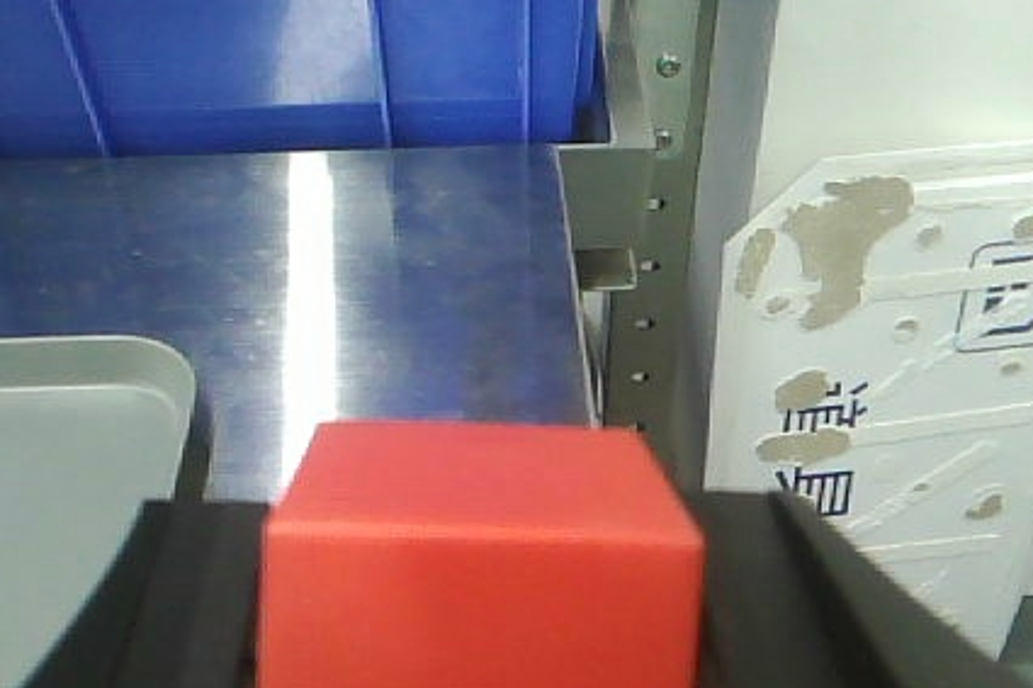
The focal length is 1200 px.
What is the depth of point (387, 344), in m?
0.45
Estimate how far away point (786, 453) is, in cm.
97.1
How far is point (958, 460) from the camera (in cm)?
99.9
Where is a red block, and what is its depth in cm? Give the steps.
Pixel: (480, 596)
Opposite edges: (258, 647), (701, 647)
Size in pixels = 701 - 258 = 443 px
Actual size ≈ 3.2 cm
Distance from the camera = focal length · actual size / size in pixels = 1200 · 3.2 / 443 = 8.7 cm
